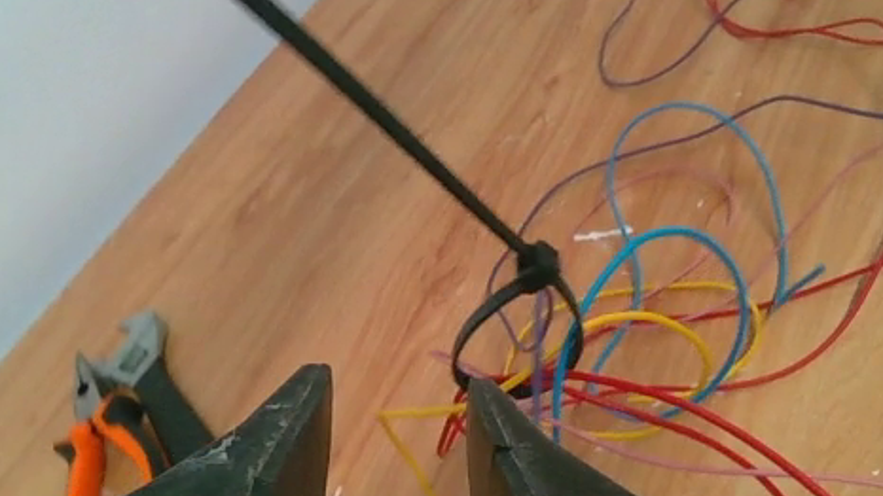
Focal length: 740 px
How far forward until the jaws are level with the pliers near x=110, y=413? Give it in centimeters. 10.9
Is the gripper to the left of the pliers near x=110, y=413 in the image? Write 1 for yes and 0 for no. 0
